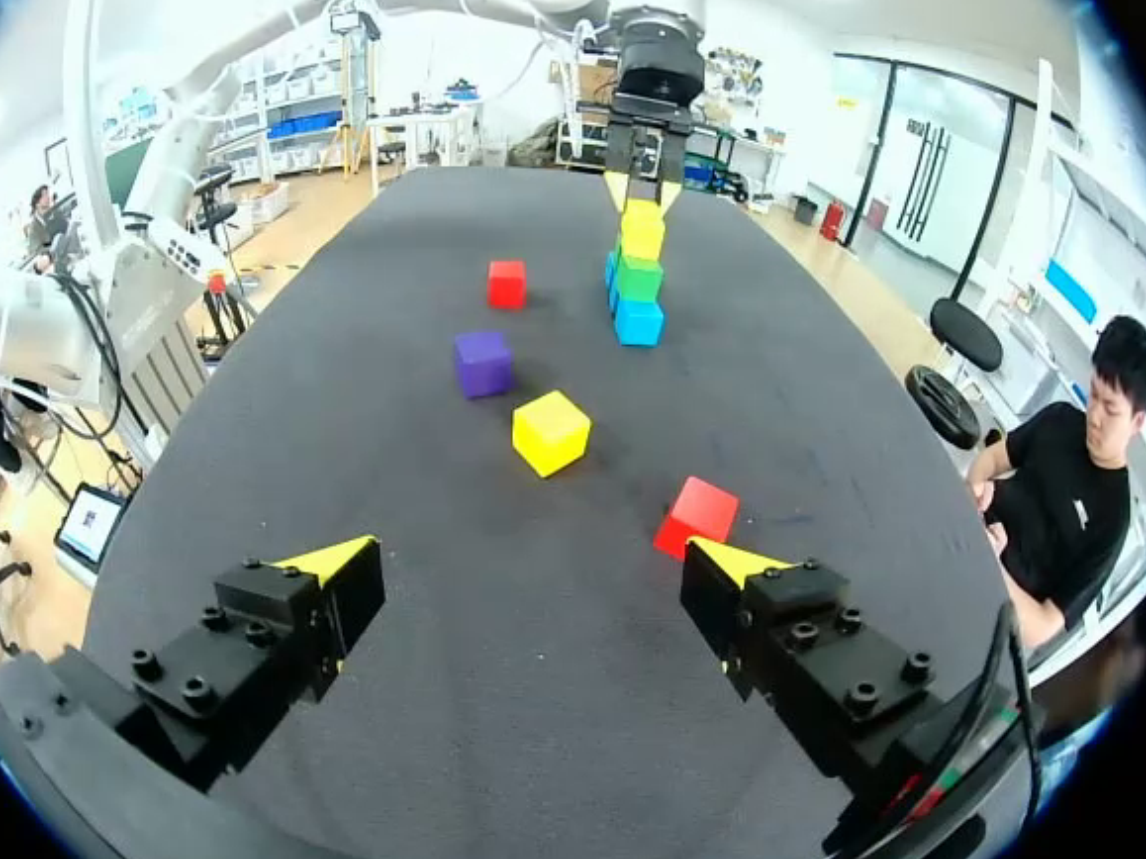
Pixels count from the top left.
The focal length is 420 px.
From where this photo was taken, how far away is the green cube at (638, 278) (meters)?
About 0.310 meters.

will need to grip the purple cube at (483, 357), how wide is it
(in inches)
Maybe 1.4 inches.

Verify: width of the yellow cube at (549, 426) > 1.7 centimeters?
Yes

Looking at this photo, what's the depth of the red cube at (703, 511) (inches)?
Looks like 7.3 inches.

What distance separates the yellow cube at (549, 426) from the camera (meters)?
I'd estimate 0.217 meters.

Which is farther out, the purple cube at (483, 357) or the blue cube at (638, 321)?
The blue cube, I'd say.

